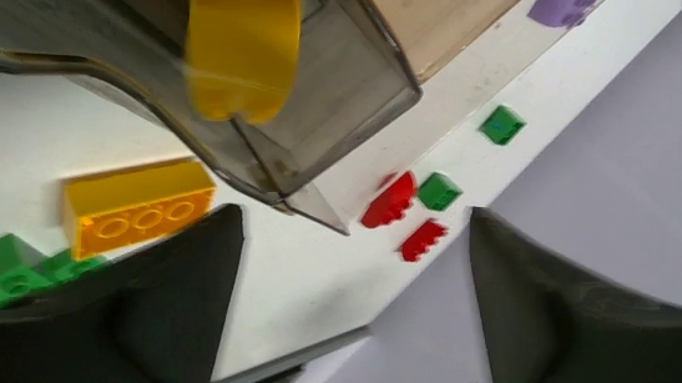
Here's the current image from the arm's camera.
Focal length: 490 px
With a barrier placed midway between the orange-yellow lego at <121, 207> and the light purple lego at <567, 0>, which side of it in the image, right or left, would the arm reach to grab the orange-yellow lego at <121, 207>?
left
If the camera image were flipped horizontally, on which side of the orange-yellow lego at <121, 207> would the light purple lego at <567, 0> appear, right or left?
left
If a banner gradually covered the image from the bottom up, which of the orange-yellow lego at <121, 207> or the light purple lego at <567, 0> would be hidden first?
the orange-yellow lego
With a depth crop keeping only points farther than some threshold, which of the light purple lego at <567, 0> or the orange-yellow lego at <121, 207> could be kept while the other is removed?
the light purple lego
Using a depth slice that isolates whichever of the light purple lego at <567, 0> and the orange-yellow lego at <121, 207> is nearer, would the slice contain the orange-yellow lego at <121, 207>?
yes
